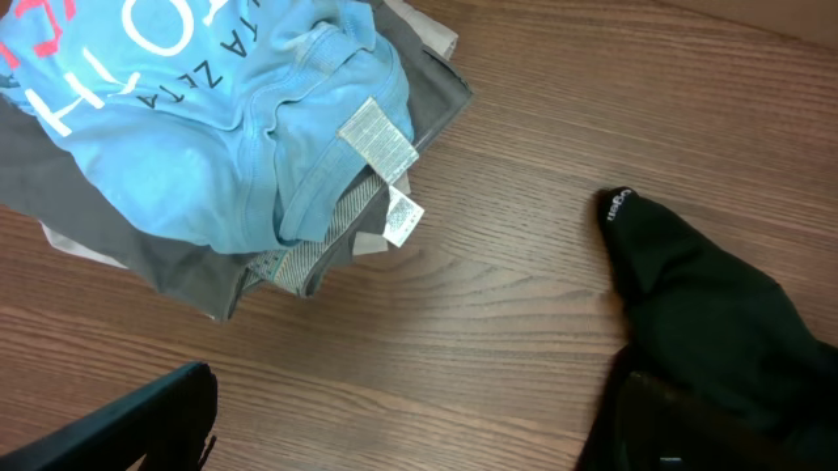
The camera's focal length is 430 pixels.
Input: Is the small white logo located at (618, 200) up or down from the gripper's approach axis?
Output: down
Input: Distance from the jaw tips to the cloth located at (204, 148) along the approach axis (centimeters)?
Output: 16.8
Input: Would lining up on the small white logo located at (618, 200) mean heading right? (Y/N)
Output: Y
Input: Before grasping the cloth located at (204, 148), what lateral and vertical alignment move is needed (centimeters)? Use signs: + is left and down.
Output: (12.3, -1.1)
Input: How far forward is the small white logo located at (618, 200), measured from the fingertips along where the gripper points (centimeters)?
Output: 23.3
